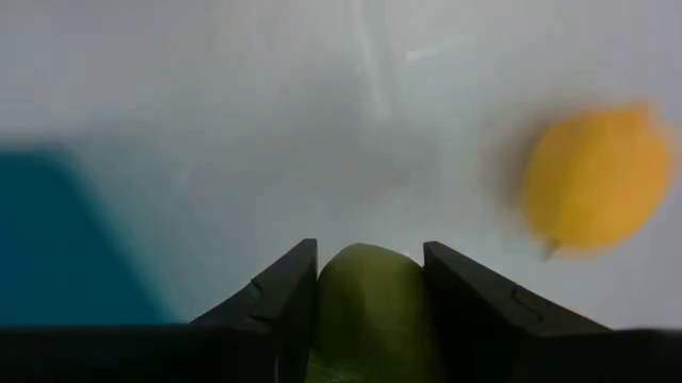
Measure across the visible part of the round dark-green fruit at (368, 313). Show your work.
Physical span ≈ 2.9 cm
Endpoints: (318, 313), (429, 313)
Apparent span = 429 - 318 = 111 px
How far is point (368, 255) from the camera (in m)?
0.092
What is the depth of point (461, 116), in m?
0.169
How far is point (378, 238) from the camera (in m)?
0.185
